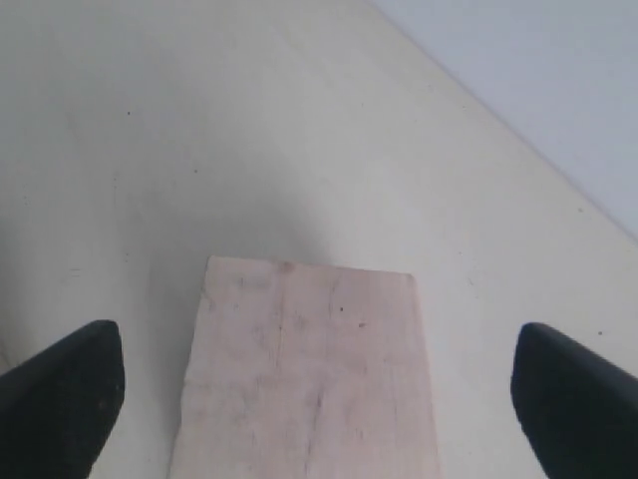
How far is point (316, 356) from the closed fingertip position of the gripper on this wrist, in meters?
0.037

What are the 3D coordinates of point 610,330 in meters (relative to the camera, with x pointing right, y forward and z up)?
(0.152, 0.258, -0.058)

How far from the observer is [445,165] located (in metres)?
0.323

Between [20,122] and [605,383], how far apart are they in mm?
336

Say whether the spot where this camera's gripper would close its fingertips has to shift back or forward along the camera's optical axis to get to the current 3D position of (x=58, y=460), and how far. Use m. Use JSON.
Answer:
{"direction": "back", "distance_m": 0.027}

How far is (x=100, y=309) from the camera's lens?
0.240m

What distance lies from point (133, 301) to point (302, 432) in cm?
13.6

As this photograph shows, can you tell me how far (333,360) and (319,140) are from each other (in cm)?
19.6

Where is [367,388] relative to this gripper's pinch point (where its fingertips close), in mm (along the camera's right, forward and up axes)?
(14, 31, -18)

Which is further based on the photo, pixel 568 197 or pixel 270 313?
pixel 568 197

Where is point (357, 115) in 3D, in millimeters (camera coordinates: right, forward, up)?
(28, 345, 72)

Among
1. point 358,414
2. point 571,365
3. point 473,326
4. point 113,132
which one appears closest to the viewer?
point 571,365

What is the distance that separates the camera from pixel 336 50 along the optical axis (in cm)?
38.8

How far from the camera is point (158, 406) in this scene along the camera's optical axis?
0.708ft

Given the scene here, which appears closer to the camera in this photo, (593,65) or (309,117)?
(593,65)

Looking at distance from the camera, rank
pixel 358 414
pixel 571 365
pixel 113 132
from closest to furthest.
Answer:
pixel 571 365
pixel 358 414
pixel 113 132

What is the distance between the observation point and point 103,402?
109 mm

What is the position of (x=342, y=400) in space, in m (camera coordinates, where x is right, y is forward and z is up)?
(0.007, 0.148, -0.055)

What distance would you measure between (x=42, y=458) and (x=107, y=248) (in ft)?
0.610

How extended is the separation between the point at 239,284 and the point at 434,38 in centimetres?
28.3

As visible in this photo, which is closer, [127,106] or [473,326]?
[473,326]

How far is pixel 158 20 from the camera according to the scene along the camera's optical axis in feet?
1.279

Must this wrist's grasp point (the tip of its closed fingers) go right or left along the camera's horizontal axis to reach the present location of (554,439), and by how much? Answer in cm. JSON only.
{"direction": "right", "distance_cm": 4.8}

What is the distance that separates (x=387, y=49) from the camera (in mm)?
394

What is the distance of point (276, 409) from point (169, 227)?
154 mm

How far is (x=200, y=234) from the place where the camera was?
272 millimetres

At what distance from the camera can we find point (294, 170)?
1.011 ft
